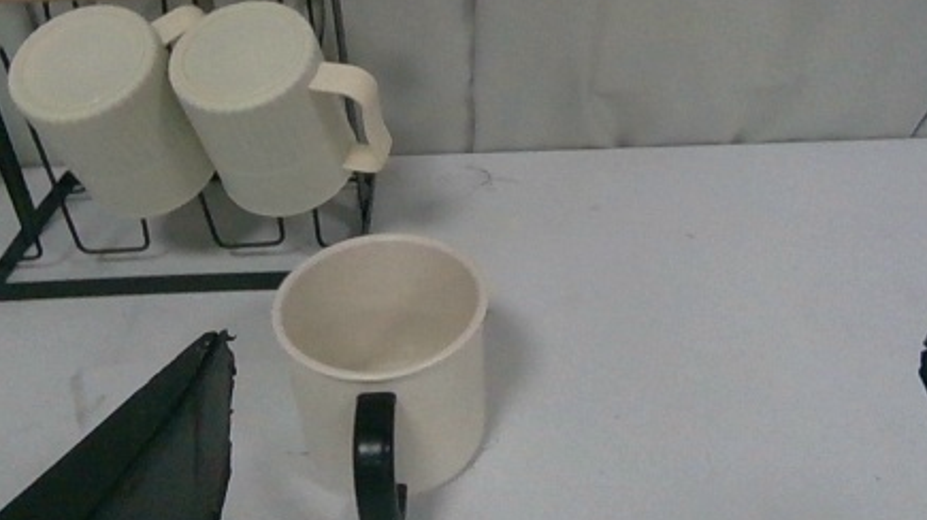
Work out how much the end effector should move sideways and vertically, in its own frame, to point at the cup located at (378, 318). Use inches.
2.3 in left, then 8.9 in down

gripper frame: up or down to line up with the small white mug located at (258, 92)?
down

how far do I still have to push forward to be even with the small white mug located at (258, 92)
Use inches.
around 11.5 in

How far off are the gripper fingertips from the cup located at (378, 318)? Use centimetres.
around 34.7 cm

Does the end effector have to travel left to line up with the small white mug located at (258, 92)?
yes

